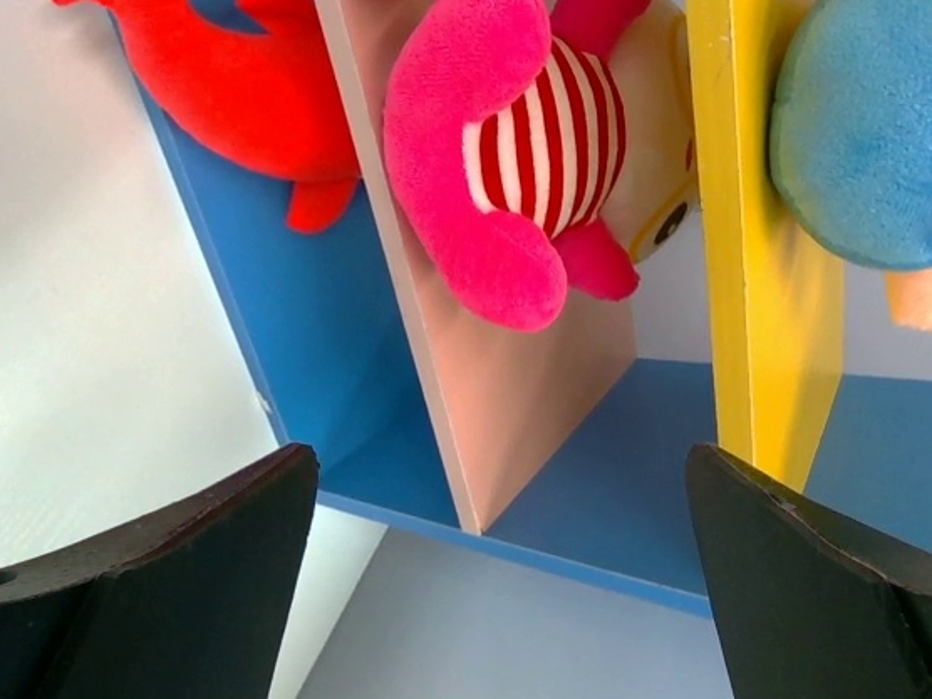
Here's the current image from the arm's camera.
[request] If we want the striped doll @ <540, 129> and the red fish @ <257, 96> less likely to touch, which way should the striped doll @ <540, 129> be nudged sideways in the picture, right or left?
[reply] right
[request] To slide the red fish @ <257, 96> horizontally in the image until it touches the striped doll @ <540, 129>, which way does the red fish @ <257, 96> move, right or left?
[reply] right
